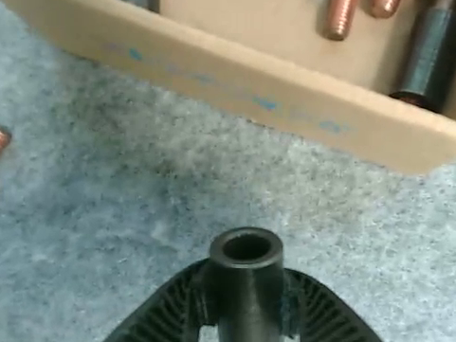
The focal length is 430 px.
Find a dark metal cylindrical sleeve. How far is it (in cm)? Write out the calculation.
Location: (246, 267)
Opposite edges: (214, 298), (282, 298)
Size in the image = 282 - 214 = 68 px
Actual size ≈ 1.8 cm
Depth = focal length · actual size / size in the image = 430 · 1.8 / 68 = 11.4 cm
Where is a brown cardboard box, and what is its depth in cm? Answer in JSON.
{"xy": [268, 63], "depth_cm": 11.4}
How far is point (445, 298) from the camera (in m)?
0.157
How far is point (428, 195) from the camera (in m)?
0.162
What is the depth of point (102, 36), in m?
0.134
